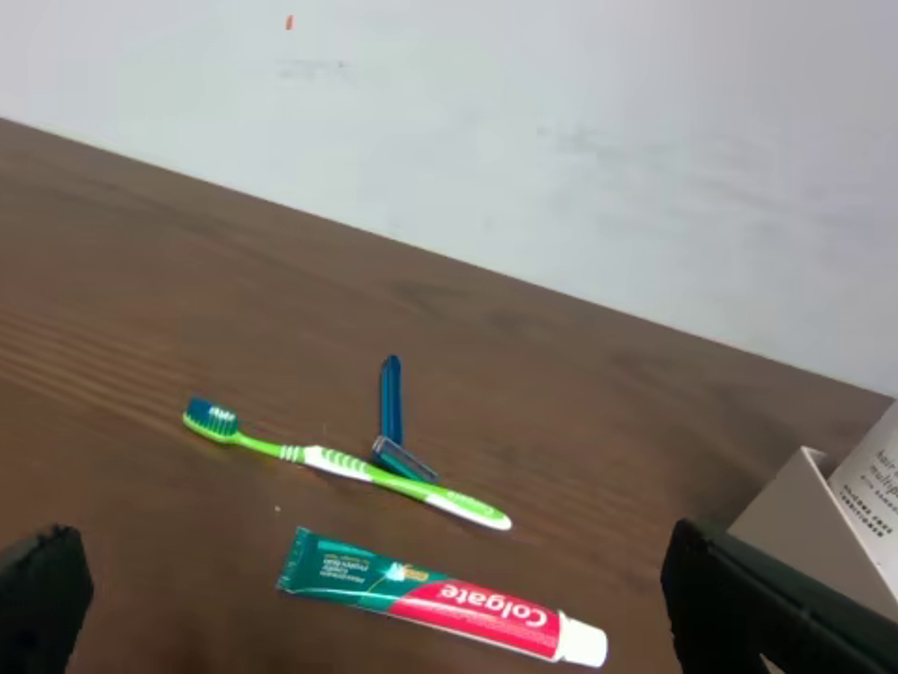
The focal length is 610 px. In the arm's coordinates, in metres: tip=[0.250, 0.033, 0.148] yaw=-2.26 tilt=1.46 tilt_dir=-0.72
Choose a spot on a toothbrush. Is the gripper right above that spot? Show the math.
Toothbrush: at (210, 420)
Where the gripper would land: below the picture
Error right in the picture ≈ -0.042 m
Error up in the picture ≈ 0.191 m
Picture right, in the arm's axes = (cos(yaw), sin(yaw)) = (cos(-2.26), sin(-2.26)) = (-0.636, -0.772)
Picture up, in the arm's axes = (-sin(yaw), cos(yaw)) = (0.772, -0.636)
Move = error right × picture right + error up × picture up = -0.042 × (-0.636, -0.772) + 0.191 × (0.772, -0.636) = (0.174, -0.089) m
Goal = tip + move = (0.250, 0.033) + (0.174, -0.089) = (0.424, -0.056) m
Length of the move = √(0.174² + (-0.089)²) = 0.195 m
Lined up (within 0.02 m)? 0.195 ≥ 0.02, so no
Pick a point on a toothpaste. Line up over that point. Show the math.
Toothpaste: at (333, 571)
Where the gripper would land: below the picture
Error right in the picture ≈ 0.029 m
Error up in the picture ≈ 0.108 m
Picture right, in the arm's axes = (cos(yaw), sin(yaw)) = (cos(-2.26), sin(-2.26)) = (-0.636, -0.772)
Picture up, in the arm's axes = (-sin(yaw), cos(yaw)) = (0.772, -0.636)
Move = error right × picture right + error up × picture up = 0.029 × (-0.636, -0.772) + 0.108 × (0.772, -0.636) = (0.065, -0.091) m
Goal = tip + move = (0.250, 0.033) + (0.065, -0.091) = (0.315, -0.058) m
Length of the move = √(0.065² + (-0.091)²) = 0.112 m
Lined up before the move (within 0.02 m)? 0.112 ≥ 0.02, so no
